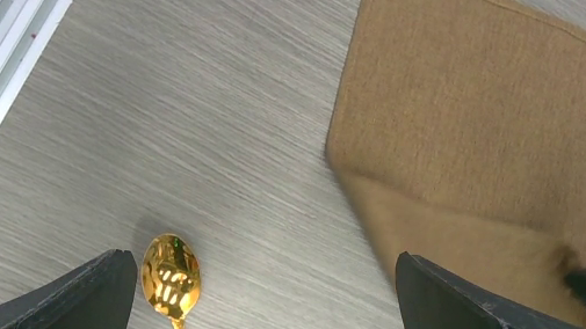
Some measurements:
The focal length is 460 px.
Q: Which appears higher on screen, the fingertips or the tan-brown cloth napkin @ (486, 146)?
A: the tan-brown cloth napkin @ (486, 146)
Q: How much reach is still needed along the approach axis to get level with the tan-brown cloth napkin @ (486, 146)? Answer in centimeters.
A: 21.3
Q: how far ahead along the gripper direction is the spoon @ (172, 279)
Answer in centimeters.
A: 7.4
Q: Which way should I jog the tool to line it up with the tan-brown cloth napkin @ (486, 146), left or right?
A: right
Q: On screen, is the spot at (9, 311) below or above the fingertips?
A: below
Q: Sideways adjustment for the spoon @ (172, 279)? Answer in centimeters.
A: 6.4 to the left
